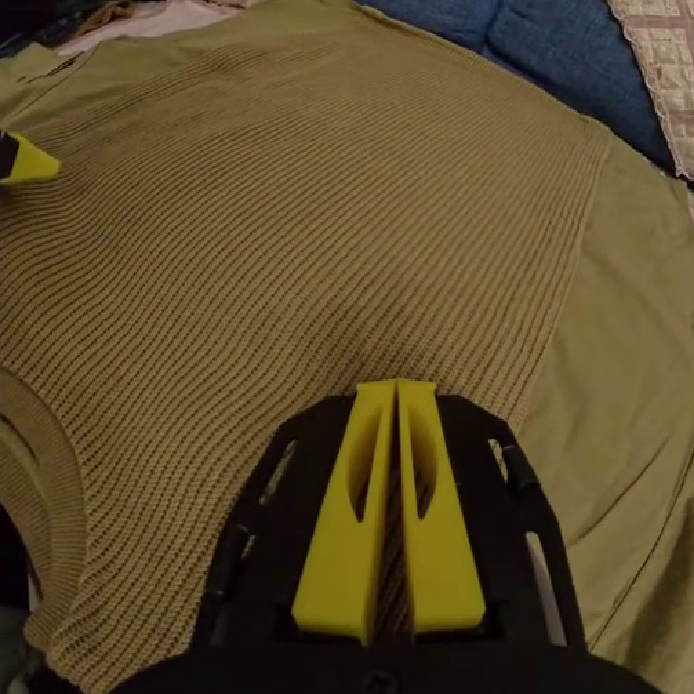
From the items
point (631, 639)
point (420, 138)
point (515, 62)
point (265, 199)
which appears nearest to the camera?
point (631, 639)

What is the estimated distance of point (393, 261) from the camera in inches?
10.36

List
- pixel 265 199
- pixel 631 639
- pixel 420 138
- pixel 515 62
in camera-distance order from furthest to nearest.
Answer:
1. pixel 515 62
2. pixel 420 138
3. pixel 265 199
4. pixel 631 639

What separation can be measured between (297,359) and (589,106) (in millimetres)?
667

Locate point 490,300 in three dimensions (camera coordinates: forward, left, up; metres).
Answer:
(0.254, -0.097, 0.034)

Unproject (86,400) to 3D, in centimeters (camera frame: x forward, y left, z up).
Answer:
(19.9, 15.2, -2.6)

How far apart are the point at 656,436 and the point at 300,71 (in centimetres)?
53.7

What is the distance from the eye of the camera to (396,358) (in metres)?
0.23

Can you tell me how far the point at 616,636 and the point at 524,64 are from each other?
0.80 m

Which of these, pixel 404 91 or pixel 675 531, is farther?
pixel 404 91

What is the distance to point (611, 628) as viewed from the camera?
0.545 ft

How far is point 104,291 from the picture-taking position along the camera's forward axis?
23.3 cm

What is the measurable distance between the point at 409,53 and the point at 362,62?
0.11 meters

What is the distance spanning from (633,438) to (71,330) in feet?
1.22

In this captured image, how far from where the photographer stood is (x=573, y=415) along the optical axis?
0.21m

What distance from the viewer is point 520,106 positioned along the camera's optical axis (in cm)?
45.9

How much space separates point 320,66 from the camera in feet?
1.44

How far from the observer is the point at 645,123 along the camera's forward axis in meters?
0.47

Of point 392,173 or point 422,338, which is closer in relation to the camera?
point 422,338

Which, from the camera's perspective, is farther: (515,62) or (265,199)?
(515,62)

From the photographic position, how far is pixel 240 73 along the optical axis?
0.41 meters

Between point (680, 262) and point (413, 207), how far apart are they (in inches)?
12.54

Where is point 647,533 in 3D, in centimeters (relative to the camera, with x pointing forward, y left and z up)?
(18.2, -19.4, -11.9)
